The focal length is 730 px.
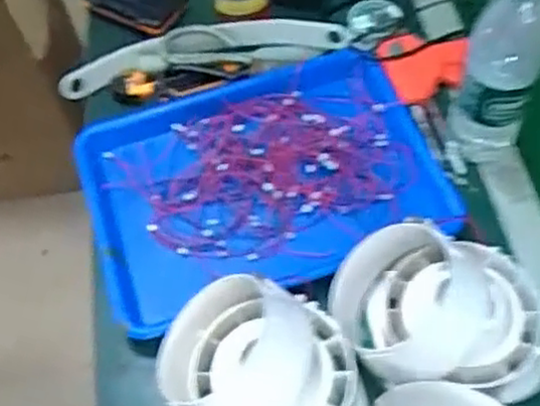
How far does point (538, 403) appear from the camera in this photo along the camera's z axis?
58.3 centimetres

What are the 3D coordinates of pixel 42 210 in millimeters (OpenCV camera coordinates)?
(-498, 15, 1594)

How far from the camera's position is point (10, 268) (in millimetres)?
1603

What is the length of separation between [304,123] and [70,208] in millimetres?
960

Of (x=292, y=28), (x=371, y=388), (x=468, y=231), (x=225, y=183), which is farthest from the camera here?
(x=292, y=28)

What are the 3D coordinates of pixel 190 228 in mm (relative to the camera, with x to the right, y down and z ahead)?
(-77, 24, 711)

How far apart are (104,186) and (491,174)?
385mm

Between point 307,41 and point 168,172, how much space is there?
0.724 feet

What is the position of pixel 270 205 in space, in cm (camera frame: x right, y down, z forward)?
(0.0, 0.2, 72.1)

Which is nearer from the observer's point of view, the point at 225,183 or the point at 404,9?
the point at 225,183

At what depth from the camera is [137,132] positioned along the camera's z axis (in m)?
0.775

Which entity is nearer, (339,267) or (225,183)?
(339,267)

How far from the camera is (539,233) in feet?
2.272

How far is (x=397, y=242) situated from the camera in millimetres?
622

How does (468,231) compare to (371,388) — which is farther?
(468,231)

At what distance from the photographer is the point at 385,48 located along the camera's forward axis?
795mm

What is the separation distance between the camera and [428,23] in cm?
80.3

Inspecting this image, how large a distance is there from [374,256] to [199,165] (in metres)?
0.215

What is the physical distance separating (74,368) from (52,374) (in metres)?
0.048

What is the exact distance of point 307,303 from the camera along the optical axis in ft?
1.985

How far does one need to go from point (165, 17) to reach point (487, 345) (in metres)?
0.522

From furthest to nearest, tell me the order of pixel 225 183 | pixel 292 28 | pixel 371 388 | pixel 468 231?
pixel 292 28, pixel 225 183, pixel 468 231, pixel 371 388

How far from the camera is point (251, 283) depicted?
1.973ft
